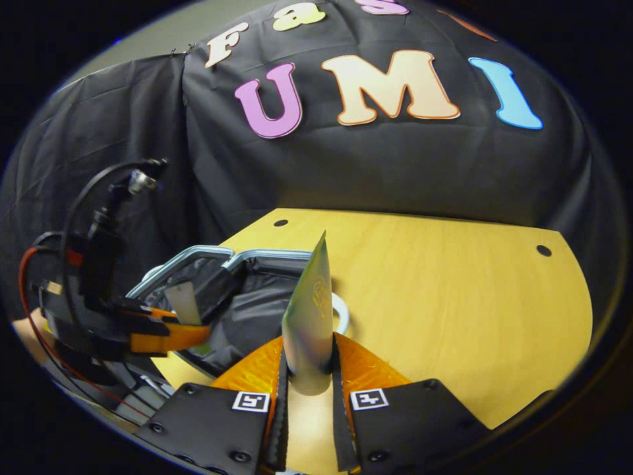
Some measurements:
How much further from the lens than the surface at (256, 121) is the surface at (263, 216)? Roughly is fine. Answer: 182 mm.
How much more remote from the camera is the surface at (194, 189) than the surface at (195, 379)? Roughly is fine. Answer: 768 mm.
the depth at the surface at (242, 109)? Roughly is fine. Answer: 665 mm.
Find the distance between the surface at (411, 315) and the camera. Roughly is fine. Answer: 328 mm.
What distance is there between the surface at (242, 109) and the surface at (256, 121)? Roughly is fine. Answer: 100 mm.
Report the point-to-point distance between the surface at (263, 216) and the surface at (411, 315). Roughly is fine. Answer: 703 mm.
